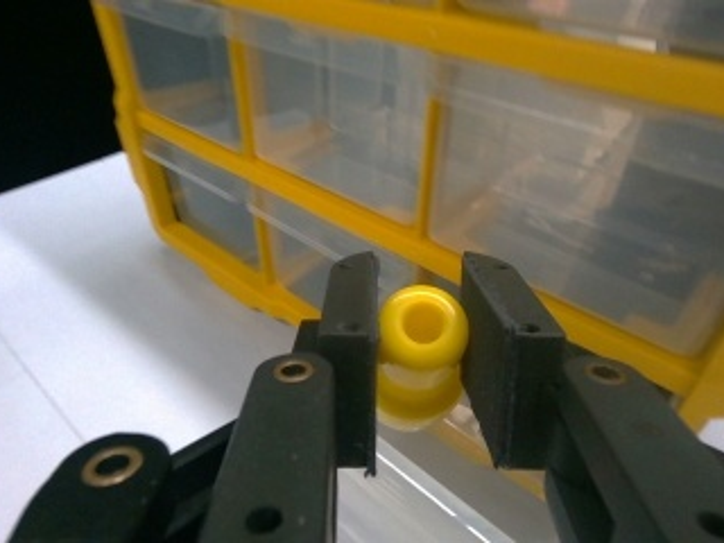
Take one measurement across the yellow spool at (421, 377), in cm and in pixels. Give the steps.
Physical size: about 3.0 cm
Edges: (419, 429), (426, 285)
Size in pixels = sqrt((426 - 419)^2 + (429 - 285)^2) = 144 px
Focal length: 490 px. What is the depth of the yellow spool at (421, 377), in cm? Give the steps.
Depth = focal length * physical size / size in pixels = 490 * 3.0 / 144 = 10.2 cm
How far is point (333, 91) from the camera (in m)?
0.22
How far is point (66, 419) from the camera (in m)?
0.29
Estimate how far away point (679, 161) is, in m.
0.14
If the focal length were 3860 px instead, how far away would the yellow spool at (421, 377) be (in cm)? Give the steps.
Depth = focal length * physical size / size in pixels = 3860 * 3.0 / 144 = 80.4 cm
